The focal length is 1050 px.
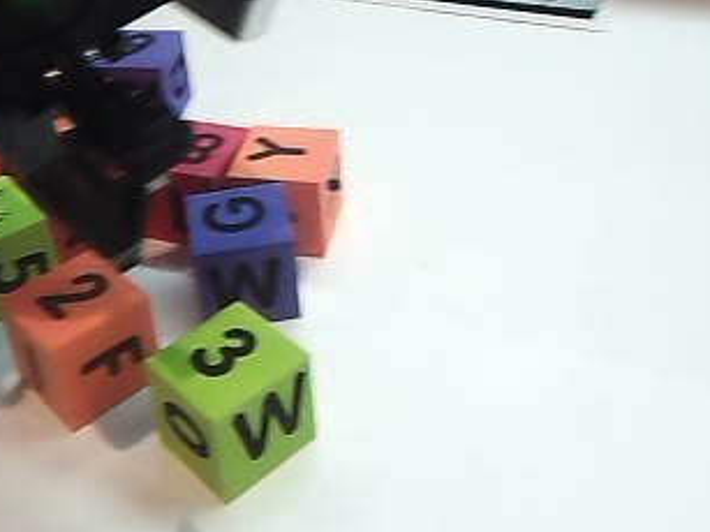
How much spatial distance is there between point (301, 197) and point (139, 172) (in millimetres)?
196

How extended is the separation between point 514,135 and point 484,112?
3.4 cm

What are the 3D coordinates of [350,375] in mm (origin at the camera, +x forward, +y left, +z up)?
(501, 2, -51)

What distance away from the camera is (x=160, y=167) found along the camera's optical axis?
356 millimetres

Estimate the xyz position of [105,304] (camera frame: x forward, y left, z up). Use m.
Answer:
(0.471, 0.112, -0.017)

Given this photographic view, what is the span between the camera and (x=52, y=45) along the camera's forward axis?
0.363 metres

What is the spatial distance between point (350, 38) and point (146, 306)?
14.06 inches

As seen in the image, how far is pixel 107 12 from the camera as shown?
381 millimetres

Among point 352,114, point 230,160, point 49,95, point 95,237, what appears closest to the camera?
point 49,95

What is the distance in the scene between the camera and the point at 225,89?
0.717 m

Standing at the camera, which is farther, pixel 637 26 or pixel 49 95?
pixel 637 26

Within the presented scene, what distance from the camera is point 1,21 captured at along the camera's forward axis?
349 millimetres

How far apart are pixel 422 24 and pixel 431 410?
38.3cm

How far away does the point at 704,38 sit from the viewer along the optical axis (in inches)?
28.97

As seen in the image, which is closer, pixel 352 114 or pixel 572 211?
pixel 572 211

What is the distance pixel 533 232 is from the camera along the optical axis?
0.579 meters

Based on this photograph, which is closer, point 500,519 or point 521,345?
point 500,519

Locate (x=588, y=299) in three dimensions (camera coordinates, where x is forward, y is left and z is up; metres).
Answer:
(0.535, -0.117, -0.016)

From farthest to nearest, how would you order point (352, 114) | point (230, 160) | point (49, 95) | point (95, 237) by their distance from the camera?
point (352, 114)
point (230, 160)
point (95, 237)
point (49, 95)

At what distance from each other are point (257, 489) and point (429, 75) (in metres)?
0.359

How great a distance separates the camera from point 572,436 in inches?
18.41

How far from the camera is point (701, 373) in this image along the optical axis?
49.2 cm

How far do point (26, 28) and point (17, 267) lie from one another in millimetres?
204
